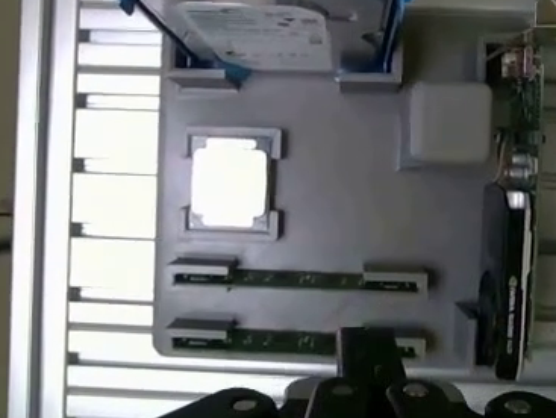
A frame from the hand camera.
Q1. How distant is the blue caddy at pixel column 268, row 5 from the tall green expansion card at pixel column 514, row 246, in m?
A1. Approx. 0.154 m.

Q2. what is distance of the spot at column 373, row 286 to the camera
(in m)
A2. Approx. 0.329 m.

Q3. Does the grey parts holder at pixel column 337, row 202 sit beyond the 0.8 m mark from the camera? Return a boolean.
A3. False

Q4. Work out how far the CPU chip at pixel column 234, row 182 is from the camera's viewpoint. (in m)
A4. Approx. 0.342 m.

Q5. Measure how far the spot at column 373, row 286 and the grey parts holder at pixel column 337, row 202 are from each other. (in m)
A5. Approx. 0.054 m.

Q6. So how much further back is the tall green expansion card at pixel column 514, row 246 than the blue caddy at pixel column 268, row 5, then, in m?
A6. Approx. 0.040 m.

Q7. What's the camera depth reading for the spot at column 156, row 121, in m?
A7. Approx. 0.367 m.

